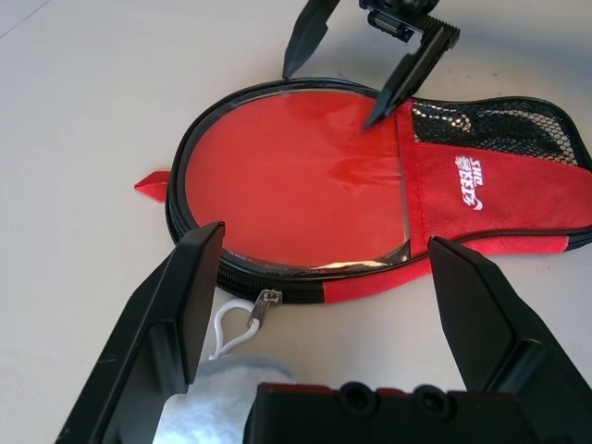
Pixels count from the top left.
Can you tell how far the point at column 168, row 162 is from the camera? 27.9 cm.
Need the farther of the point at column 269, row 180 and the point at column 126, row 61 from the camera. The point at column 126, row 61.
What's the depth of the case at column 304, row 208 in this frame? 23.2 cm.
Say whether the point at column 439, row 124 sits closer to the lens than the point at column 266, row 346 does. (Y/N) N.
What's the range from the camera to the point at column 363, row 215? 22.5 cm.
